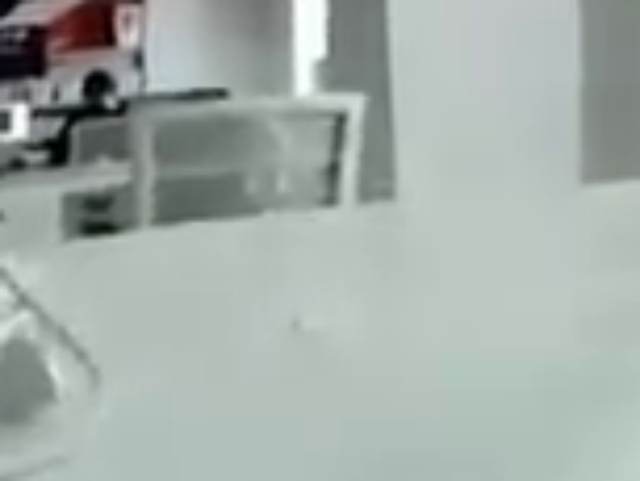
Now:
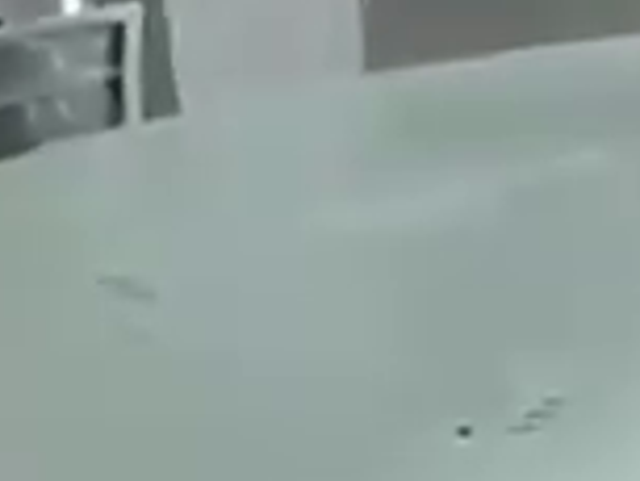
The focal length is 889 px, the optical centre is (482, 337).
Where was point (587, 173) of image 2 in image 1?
out of view
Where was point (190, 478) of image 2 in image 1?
[318, 462]
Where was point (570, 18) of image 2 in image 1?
out of view
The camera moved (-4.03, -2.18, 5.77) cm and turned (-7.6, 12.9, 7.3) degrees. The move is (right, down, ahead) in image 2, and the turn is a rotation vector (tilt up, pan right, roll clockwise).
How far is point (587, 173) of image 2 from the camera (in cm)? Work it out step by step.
In image 1: out of view, so can't triangulate
Depth ≈ 49.0 cm
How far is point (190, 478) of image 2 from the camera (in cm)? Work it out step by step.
In image 1: (318, 462)
Lens distortion: too large to triangulate
Depth ≈ 22.0 cm
